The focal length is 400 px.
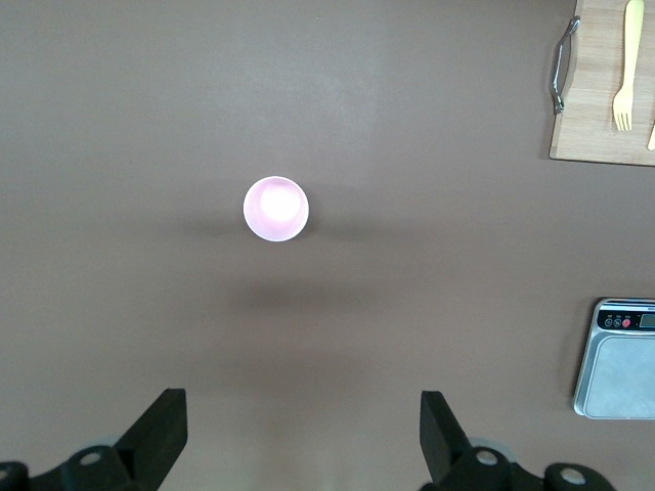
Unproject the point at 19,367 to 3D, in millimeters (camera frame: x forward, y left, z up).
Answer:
(578, 457, -173)

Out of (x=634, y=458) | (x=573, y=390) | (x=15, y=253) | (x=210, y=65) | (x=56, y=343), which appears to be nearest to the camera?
(x=210, y=65)

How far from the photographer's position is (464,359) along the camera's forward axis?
0.623 meters

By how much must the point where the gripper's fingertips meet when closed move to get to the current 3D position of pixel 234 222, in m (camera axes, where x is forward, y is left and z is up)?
(0.383, 0.122, 0.100)

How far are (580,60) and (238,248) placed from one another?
20.60 inches

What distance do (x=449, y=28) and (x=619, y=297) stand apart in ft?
1.574

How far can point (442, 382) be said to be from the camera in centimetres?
63.0

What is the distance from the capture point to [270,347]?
59.6cm

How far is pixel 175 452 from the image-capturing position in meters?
0.139

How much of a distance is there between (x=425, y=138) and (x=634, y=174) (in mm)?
315

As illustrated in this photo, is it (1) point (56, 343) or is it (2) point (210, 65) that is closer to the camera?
(2) point (210, 65)

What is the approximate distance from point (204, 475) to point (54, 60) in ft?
2.090

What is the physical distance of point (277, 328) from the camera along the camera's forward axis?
1.934ft

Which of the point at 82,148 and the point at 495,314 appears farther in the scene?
the point at 495,314

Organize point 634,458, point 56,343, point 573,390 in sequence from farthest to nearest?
1. point 634,458
2. point 573,390
3. point 56,343

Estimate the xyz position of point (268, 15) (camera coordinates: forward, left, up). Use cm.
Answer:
(48.8, 7.7, 29.0)

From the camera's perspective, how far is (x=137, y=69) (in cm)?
49.2

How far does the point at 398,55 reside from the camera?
1.670ft

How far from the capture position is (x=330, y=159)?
0.535 meters

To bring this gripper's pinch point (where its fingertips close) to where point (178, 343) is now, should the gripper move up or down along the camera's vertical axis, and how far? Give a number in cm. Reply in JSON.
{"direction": "down", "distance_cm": 7.6}

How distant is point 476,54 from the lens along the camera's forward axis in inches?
20.27

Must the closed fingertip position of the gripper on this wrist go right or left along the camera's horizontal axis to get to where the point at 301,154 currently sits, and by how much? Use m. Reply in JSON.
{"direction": "left", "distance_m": 0.029}

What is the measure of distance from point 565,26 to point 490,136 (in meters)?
0.165

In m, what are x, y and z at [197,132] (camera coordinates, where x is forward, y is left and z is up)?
(0.515, 0.174, 0.153)

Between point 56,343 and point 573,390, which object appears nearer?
point 56,343

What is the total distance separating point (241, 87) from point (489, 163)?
35.0cm

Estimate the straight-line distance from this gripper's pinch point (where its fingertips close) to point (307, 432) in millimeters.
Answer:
527
